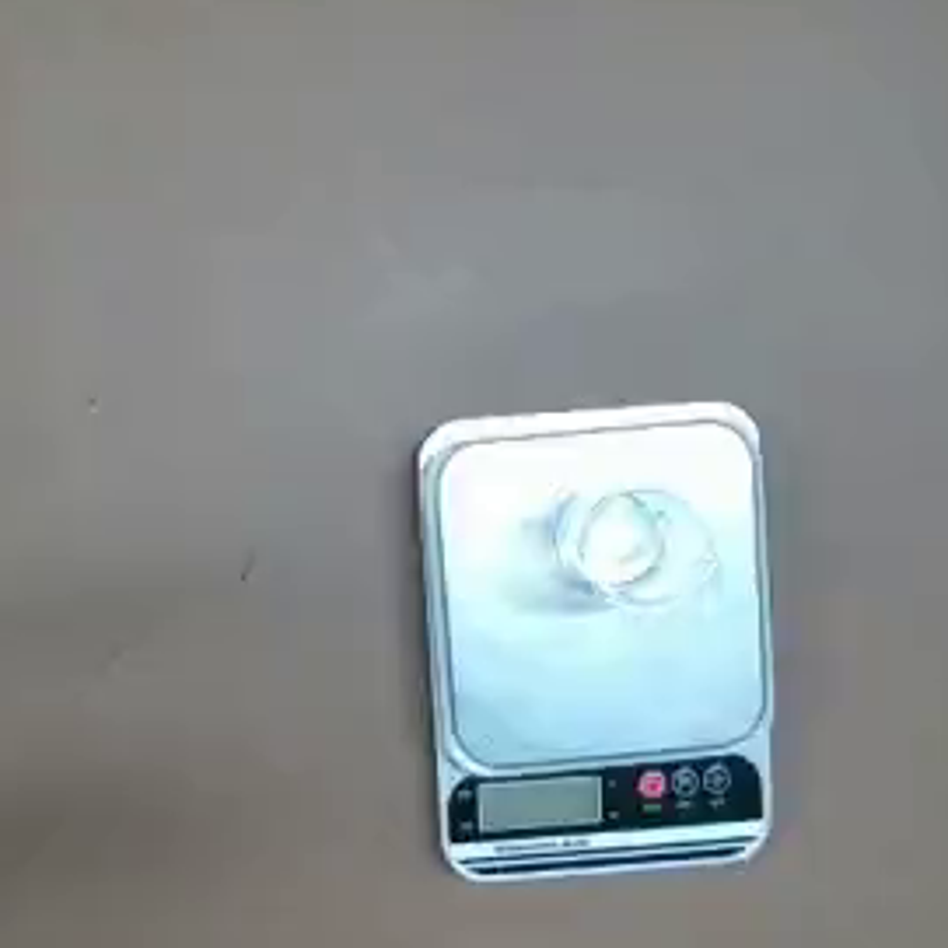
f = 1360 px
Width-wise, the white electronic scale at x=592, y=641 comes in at 147 millimetres.
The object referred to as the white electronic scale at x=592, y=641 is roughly 206 millimetres long.
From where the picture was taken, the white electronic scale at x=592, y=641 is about 577 millimetres away.
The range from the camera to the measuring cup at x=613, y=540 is 567 millimetres.
